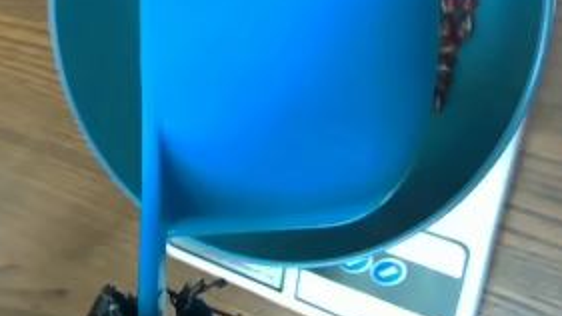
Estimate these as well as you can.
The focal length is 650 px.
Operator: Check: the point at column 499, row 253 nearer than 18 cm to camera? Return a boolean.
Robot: false
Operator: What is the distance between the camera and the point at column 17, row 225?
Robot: 40.9 cm
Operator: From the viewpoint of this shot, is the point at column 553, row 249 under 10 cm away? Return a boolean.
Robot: false
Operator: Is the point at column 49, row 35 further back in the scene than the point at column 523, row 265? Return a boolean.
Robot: true
